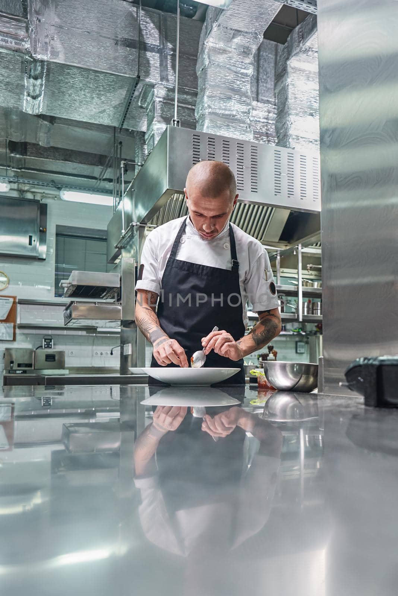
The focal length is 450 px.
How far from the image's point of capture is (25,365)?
18.1 feet

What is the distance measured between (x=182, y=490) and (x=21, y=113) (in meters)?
4.73

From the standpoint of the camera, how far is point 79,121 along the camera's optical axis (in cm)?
444

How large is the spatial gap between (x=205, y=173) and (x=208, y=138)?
1244mm

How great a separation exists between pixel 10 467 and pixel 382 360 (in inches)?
21.8

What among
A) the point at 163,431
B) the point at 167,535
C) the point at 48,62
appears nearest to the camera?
the point at 167,535

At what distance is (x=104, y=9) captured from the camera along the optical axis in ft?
10.5

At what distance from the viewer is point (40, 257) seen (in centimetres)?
614

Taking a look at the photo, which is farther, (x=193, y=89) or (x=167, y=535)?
(x=193, y=89)

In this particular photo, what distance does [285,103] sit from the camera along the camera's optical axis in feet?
11.4

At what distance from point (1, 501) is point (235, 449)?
21 cm

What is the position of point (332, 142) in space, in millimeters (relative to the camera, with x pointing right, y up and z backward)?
(378, 439, -1261)

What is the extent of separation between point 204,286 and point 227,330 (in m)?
0.20

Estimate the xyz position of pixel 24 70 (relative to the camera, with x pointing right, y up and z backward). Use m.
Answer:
(-1.29, 1.68, -3.31)

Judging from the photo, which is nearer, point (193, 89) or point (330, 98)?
point (330, 98)

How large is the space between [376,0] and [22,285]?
19.0 ft

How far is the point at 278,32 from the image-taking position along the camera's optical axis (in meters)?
4.16

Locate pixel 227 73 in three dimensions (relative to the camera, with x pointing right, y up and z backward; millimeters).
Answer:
(204, 1630, -3246)

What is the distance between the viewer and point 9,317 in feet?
19.4

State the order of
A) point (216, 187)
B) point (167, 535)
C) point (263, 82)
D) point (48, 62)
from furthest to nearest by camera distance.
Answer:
point (263, 82)
point (48, 62)
point (216, 187)
point (167, 535)

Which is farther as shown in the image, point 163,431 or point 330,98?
point 330,98

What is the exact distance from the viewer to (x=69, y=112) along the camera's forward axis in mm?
3734

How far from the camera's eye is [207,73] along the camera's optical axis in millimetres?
3188
